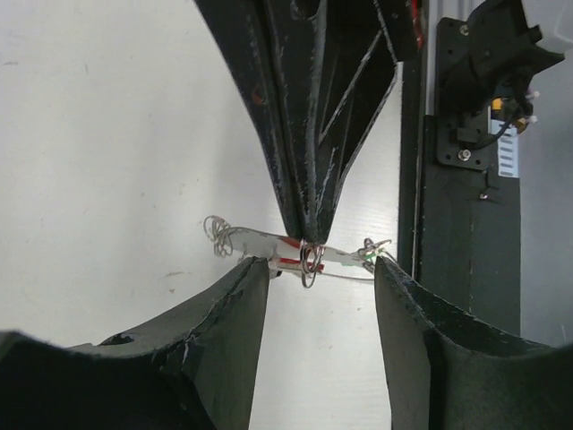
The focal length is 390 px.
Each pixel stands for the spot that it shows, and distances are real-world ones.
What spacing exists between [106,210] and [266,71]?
32.8 cm

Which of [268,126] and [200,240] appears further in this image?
[200,240]

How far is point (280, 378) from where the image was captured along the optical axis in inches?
15.31

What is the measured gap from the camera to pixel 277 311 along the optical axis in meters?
0.400

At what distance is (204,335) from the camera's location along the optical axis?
0.255 feet

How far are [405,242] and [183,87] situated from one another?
297 mm

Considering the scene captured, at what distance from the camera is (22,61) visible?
415 millimetres

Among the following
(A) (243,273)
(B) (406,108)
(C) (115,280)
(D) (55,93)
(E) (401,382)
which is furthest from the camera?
(B) (406,108)

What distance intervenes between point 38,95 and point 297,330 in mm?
350

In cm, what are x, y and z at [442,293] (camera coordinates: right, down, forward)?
(17.7, 8.9, 42.4)

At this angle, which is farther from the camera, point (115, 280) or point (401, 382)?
point (115, 280)

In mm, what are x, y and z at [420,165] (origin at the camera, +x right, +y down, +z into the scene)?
(162, -60, 456)

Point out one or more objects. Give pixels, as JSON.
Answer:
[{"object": "red key", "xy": [290, 262]}, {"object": "green key", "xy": [370, 257]}, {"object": "keyring", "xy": [235, 237]}]

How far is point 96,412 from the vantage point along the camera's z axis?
0.155 feet

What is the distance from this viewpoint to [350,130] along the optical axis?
15.2 centimetres

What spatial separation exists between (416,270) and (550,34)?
0.863 feet

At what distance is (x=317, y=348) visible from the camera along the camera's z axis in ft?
1.306

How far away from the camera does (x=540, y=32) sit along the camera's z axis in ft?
1.071
